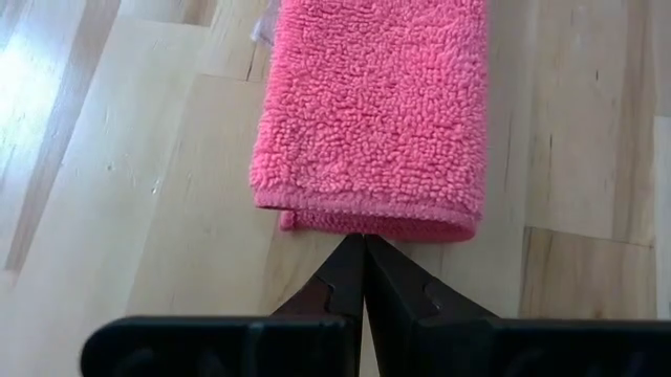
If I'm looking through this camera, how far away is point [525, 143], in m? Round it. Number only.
0.12

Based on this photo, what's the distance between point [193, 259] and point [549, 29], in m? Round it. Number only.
0.16

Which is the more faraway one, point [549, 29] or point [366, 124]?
point [549, 29]

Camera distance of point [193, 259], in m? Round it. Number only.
0.12

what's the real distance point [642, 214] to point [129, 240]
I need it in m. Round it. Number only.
0.18

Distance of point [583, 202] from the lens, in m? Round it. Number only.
0.12

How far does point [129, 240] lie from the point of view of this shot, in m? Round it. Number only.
0.12

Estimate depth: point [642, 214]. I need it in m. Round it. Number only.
0.11

